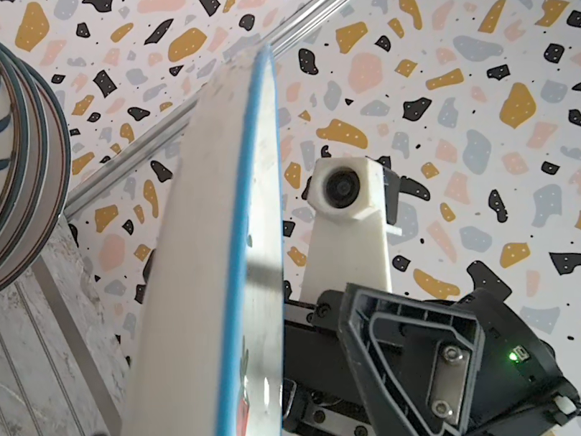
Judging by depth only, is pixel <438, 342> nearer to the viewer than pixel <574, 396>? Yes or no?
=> Yes.
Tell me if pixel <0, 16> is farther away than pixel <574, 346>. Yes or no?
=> No.
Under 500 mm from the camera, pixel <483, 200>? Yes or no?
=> No.
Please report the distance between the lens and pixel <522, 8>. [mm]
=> 847 mm.
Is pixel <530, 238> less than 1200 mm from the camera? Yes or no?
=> Yes.
